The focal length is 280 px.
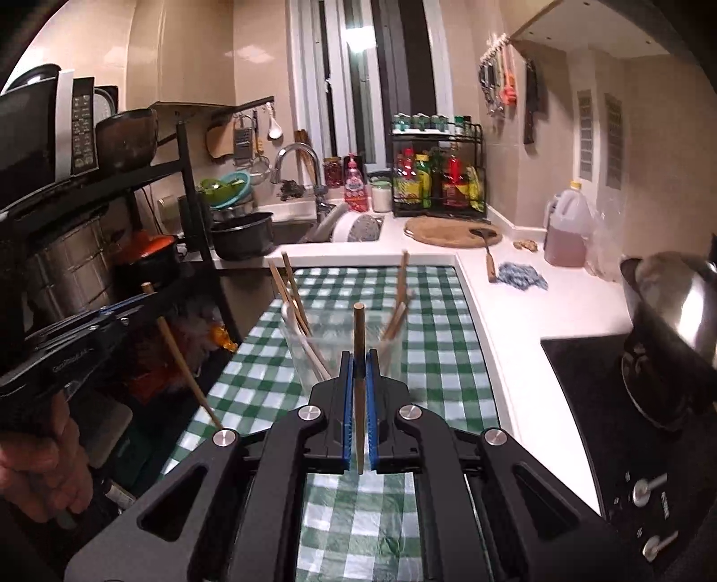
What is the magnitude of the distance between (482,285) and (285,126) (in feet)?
3.825

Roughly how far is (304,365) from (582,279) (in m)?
0.723

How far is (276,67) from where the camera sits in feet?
3.201

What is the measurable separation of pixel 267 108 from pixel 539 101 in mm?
1186

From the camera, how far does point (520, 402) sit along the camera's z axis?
0.301m

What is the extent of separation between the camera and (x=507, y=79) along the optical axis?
21.89 inches

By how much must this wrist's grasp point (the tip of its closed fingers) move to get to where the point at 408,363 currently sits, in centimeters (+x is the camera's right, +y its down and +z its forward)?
(8.6, 8.7, 33.8)

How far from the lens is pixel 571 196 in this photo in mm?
552

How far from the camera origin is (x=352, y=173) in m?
1.159

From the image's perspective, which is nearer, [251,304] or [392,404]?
[392,404]

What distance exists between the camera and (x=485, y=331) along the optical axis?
442 millimetres

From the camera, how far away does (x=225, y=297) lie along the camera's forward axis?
0.952 m

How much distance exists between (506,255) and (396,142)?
2.277ft

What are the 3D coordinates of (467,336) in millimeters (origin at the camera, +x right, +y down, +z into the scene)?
(217, 87, 514)

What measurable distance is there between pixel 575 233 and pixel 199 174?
1627 mm

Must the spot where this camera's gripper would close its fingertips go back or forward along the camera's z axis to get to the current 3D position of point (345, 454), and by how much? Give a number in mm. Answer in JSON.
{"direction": "back", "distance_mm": 66}

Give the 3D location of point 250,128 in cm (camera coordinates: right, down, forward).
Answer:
(-55.0, -83.7, 114.1)

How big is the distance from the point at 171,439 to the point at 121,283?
1.667ft

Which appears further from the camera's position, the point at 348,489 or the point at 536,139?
the point at 536,139

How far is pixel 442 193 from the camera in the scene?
109.4cm

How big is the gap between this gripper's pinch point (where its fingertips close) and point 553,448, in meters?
0.295

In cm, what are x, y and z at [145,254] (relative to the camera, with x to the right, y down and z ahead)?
(-61.8, -11.2, 61.7)

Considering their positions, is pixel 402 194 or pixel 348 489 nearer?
pixel 348 489

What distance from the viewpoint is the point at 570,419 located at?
0.255 metres

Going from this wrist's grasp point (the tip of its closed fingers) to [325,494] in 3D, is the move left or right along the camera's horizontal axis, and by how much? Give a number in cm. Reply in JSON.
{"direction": "left", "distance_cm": 4.2}

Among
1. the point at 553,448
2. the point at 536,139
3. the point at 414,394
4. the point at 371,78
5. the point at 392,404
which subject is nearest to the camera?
the point at 392,404

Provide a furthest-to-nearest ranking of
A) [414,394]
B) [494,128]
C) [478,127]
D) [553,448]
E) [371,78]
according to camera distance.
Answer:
[371,78]
[478,127]
[494,128]
[414,394]
[553,448]
